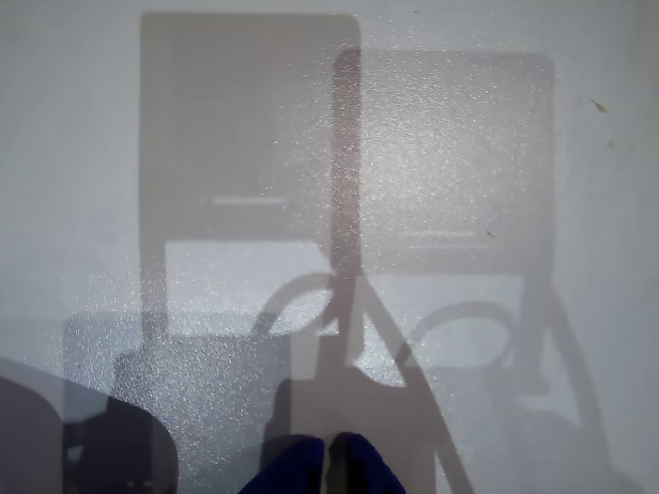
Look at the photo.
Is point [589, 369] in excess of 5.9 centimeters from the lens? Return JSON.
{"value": true}
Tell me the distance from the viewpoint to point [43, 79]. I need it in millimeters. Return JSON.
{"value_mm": 81}
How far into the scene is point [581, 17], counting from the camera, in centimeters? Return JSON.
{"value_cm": 8.5}
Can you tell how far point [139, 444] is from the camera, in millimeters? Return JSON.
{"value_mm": 84}
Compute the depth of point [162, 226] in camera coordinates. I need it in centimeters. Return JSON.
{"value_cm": 8.3}
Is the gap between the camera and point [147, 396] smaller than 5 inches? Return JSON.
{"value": true}
